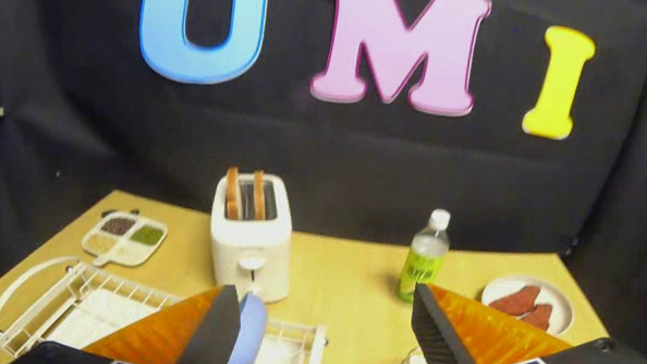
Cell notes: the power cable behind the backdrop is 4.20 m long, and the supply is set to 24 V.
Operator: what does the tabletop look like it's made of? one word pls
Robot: Wood
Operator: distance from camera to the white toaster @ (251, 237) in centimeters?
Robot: 48.3 cm.
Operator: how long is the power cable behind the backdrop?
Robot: The power cable behind the backdrop is 4.20 m long.
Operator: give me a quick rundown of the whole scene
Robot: A table in front of a black backdrop with big colourful letters on it holds a white toaster with bread in it, a bottle with a green label, a divided dish and a plate with reddish-brown pieces of food. A white wire rack is at the lower left, and orange and black gripper fingers come in from the bottom.
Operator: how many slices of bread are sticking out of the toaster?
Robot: There are two slices of bread in the toaster.
